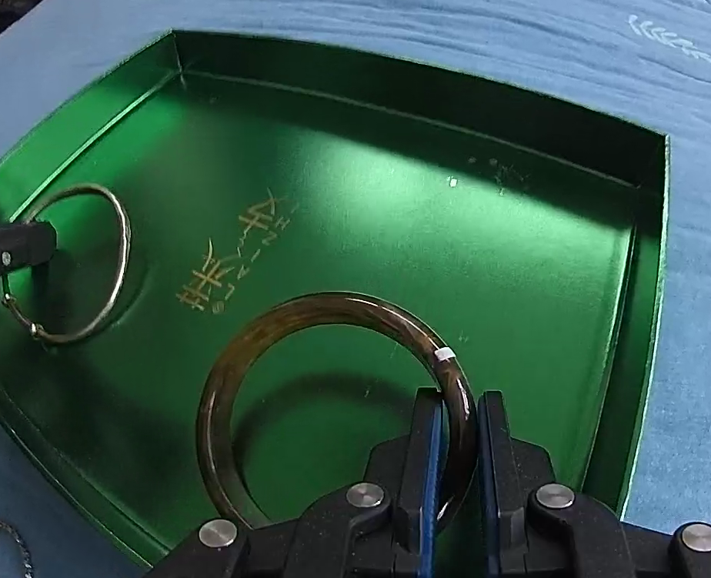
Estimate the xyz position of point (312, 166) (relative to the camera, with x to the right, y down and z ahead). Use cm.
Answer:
(-2.1, -5.5, 21.3)

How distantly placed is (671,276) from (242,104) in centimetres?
23.7

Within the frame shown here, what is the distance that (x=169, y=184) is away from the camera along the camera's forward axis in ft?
0.707

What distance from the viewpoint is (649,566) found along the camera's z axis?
54 millimetres

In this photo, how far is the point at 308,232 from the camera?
0.618 ft

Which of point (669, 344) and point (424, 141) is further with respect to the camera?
point (424, 141)

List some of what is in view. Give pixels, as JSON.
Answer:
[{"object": "green tray", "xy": [649, 248]}]

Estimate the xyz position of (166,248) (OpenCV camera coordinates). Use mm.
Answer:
(-81, -16, 189)

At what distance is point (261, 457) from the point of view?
0.440 ft

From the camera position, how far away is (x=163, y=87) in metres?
0.276

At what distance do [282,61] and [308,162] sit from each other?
76 mm

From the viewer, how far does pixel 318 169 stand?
8.32 inches

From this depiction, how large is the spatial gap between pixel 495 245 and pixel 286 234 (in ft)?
0.271

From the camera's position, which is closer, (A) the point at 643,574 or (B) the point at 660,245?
(A) the point at 643,574

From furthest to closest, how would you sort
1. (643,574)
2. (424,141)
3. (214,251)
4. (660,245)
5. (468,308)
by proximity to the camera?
(424,141) > (214,251) > (468,308) > (660,245) > (643,574)

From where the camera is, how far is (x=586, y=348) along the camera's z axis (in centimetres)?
14.9

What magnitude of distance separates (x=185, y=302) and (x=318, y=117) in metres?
0.121

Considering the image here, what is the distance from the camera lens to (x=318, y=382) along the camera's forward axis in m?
0.147
